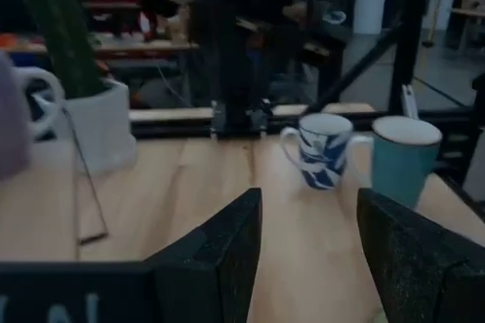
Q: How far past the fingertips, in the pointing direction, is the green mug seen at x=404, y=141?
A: The green mug seen at x=404, y=141 is 30.2cm ahead.
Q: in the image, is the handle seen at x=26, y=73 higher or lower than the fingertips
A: In the image, the handle seen at x=26, y=73 appears higher than the fingertips.
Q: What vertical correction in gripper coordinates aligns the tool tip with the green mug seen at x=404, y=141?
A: Move the gripper 7.7cm down.
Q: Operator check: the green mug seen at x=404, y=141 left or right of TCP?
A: Right, I think.
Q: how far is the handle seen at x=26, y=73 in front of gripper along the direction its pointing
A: It's 20.6cm.
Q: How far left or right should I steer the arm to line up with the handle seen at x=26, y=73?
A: Roughly 25.7cm to the left.
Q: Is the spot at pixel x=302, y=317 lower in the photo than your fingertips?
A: Yes.
